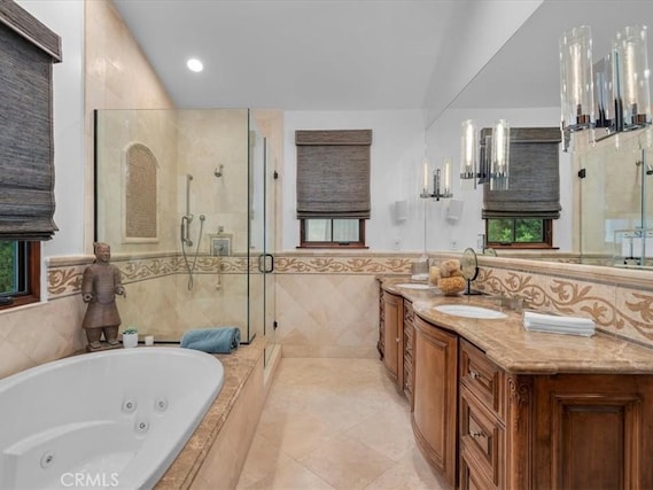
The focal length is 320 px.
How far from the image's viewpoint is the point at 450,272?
2232mm

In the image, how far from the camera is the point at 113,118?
2267mm

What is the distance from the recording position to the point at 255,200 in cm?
274

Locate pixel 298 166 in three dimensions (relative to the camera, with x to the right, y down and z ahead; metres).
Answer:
(-0.31, -0.85, 3.46)

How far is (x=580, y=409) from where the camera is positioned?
102cm

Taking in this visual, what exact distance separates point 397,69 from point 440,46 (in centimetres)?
40

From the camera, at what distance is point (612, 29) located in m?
1.34

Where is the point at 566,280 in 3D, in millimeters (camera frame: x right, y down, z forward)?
(1113, 166, 1543)

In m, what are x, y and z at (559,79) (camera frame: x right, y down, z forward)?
(1.10, -0.79, 1.58)

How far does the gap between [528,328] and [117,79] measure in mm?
3151

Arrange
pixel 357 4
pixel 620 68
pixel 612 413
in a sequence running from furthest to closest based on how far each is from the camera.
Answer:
pixel 357 4 > pixel 620 68 > pixel 612 413

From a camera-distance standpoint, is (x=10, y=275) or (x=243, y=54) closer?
(x=10, y=275)

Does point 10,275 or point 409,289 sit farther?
point 409,289

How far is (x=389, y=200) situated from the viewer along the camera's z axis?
11.6 ft

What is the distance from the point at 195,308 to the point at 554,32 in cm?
287

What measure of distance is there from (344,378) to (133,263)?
6.73 feet

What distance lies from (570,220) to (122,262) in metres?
2.83

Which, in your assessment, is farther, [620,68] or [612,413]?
[620,68]

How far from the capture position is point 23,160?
1.52m

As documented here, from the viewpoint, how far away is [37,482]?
1286 mm

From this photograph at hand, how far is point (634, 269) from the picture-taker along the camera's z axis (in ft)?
4.06

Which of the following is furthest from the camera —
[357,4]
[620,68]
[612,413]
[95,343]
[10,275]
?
[357,4]

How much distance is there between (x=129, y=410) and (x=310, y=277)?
210cm
